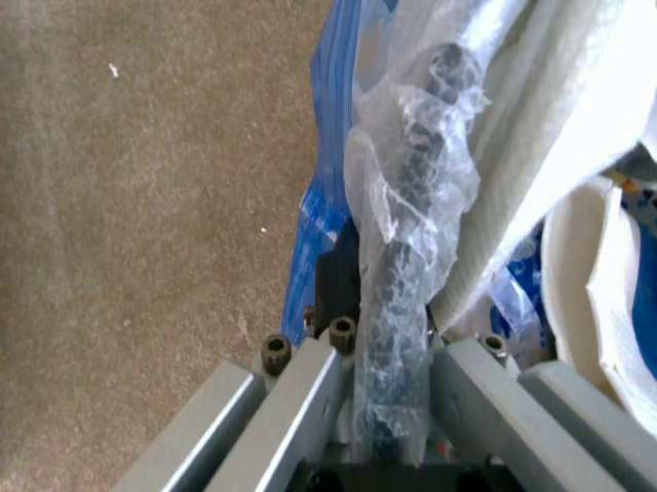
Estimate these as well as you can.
Question: Between the point at (126,401) and the point at (207,70), how much farther out is the latter?
Answer: 6.6 cm

